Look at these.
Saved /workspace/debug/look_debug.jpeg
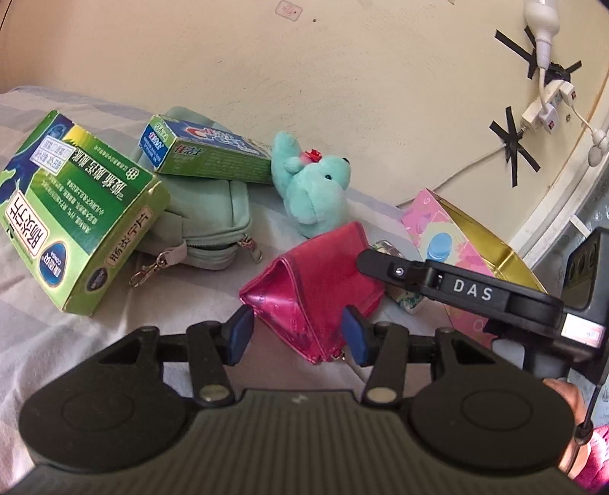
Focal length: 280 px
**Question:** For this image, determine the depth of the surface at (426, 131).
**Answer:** 425 mm.

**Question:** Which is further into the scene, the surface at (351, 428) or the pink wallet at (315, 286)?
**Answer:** The pink wallet at (315, 286).

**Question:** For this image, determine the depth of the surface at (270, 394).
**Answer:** 61 mm.

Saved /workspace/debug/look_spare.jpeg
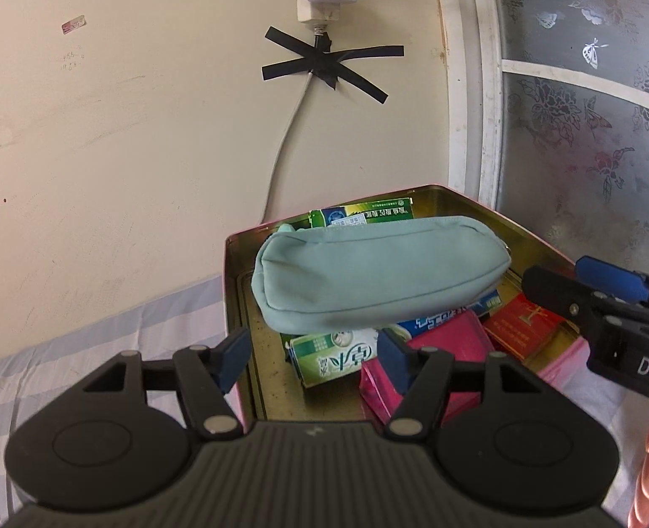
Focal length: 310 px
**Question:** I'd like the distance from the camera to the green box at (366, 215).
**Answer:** 362 mm.

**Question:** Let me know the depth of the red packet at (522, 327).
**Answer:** 236 mm.

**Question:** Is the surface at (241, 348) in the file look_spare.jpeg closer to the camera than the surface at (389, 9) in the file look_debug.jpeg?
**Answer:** Yep.

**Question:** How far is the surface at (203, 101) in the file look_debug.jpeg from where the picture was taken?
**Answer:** 362 mm.

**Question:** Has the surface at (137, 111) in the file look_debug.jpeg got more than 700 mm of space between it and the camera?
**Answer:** Nope.

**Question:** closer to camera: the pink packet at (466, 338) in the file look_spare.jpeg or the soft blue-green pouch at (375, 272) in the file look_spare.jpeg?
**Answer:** The pink packet.

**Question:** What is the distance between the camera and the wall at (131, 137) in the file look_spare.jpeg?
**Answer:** 295 mm.

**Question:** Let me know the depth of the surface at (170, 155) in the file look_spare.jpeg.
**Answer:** 330 mm.

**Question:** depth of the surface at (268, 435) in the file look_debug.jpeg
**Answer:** 48 mm.

